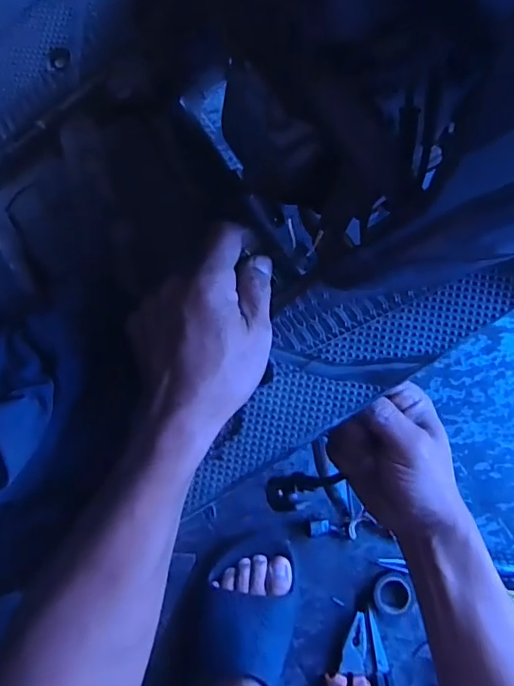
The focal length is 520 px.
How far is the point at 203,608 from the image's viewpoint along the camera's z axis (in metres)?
0.619

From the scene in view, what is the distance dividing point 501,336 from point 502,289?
38.4 centimetres

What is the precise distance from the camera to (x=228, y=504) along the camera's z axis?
0.656 metres

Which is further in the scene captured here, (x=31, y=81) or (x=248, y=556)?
(x=248, y=556)

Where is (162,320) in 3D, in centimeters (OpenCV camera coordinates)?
(-5.8, -1.5, 31.8)

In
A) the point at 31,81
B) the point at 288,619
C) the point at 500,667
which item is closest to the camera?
the point at 500,667

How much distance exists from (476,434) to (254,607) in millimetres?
337

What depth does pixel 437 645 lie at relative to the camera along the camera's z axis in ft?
1.270

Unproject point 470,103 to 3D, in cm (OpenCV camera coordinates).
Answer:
(8.7, -9.8, 20.3)

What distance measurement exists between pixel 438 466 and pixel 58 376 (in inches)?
10.27

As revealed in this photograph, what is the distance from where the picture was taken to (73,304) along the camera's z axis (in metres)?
0.366

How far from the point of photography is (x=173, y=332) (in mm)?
312

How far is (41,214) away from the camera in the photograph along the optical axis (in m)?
0.409

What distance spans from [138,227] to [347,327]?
0.589 feet

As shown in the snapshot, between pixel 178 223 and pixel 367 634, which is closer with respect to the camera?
pixel 178 223

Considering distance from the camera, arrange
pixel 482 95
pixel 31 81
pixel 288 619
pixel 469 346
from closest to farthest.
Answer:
pixel 482 95 < pixel 31 81 < pixel 288 619 < pixel 469 346

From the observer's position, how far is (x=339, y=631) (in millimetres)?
639

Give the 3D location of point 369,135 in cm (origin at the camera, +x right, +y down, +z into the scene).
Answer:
(5.7, -10.6, 25.4)

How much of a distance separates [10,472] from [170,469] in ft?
0.306

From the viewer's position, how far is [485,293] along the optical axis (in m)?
0.342

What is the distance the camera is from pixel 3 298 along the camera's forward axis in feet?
1.293
